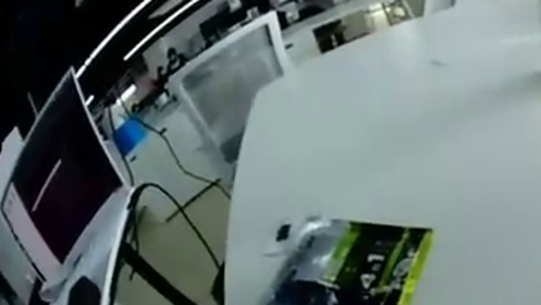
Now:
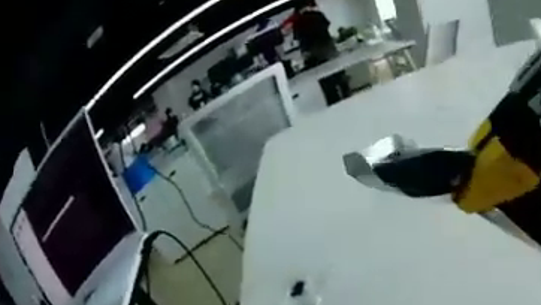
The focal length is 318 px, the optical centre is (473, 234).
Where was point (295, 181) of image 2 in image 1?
[285, 128]
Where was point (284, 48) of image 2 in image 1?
[279, 0]
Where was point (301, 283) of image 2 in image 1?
[286, 226]
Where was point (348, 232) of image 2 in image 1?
[338, 176]
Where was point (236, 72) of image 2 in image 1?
[229, 25]
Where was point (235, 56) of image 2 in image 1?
[228, 9]
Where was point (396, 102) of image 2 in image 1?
[392, 49]
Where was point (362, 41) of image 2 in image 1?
out of view
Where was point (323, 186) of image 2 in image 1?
[314, 131]
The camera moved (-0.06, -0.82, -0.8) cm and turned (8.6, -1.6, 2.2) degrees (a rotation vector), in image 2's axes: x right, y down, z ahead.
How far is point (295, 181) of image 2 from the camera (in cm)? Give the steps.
In image 1: (285, 128)
Lens distortion: too large to triangulate
Depth ≈ 56.3 cm
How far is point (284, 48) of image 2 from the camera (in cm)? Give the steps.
In image 1: (279, 0)
Lens distortion: too large to triangulate
Depth ≈ 348.1 cm
